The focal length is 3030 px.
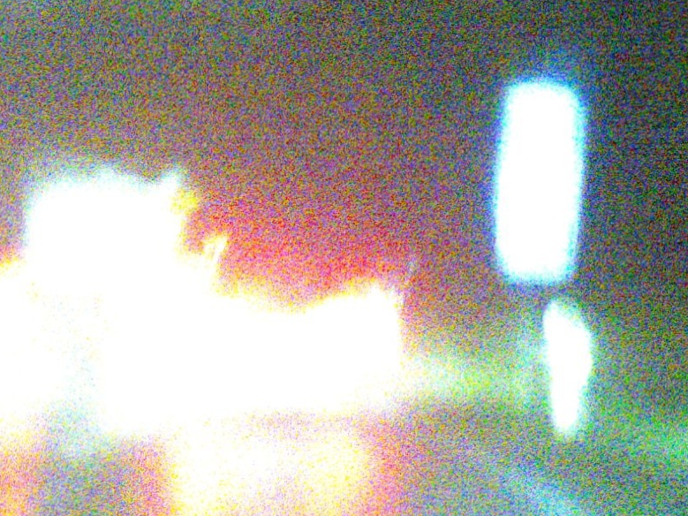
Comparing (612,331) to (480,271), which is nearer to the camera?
(612,331)

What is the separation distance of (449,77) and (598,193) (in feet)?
6.74

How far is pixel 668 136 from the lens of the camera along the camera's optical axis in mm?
32633

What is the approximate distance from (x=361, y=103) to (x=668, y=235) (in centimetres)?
363

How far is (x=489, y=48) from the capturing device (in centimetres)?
3302

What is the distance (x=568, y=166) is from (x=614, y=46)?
54.7 inches

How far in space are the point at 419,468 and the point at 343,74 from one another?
436 centimetres

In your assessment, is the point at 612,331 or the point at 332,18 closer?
the point at 612,331

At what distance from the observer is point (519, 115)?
33044mm

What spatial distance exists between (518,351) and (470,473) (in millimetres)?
1424

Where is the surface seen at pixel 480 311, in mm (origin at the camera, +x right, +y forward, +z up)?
(1484, 33012, -582)

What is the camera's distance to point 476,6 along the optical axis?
1295 inches

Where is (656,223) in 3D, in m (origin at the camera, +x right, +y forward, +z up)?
(3.40, 32.86, 0.37)

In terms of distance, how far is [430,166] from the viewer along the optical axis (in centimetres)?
3298

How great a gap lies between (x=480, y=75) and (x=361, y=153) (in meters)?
1.54

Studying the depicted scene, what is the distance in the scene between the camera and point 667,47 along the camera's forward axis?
32862 mm

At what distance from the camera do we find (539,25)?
3298cm

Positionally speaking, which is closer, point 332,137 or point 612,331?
point 612,331

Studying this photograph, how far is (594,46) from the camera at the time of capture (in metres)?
33.0

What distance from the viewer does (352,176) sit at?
33003 millimetres

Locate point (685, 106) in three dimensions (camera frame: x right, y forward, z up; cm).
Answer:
(371, 3290, 164)
